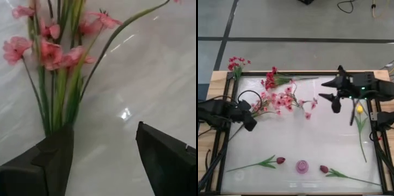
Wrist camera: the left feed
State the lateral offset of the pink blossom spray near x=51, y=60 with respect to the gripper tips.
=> 2.1 inches to the left
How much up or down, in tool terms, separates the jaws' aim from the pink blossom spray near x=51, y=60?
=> 1.2 inches up
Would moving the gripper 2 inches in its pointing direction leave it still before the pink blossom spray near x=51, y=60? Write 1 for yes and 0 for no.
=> 1
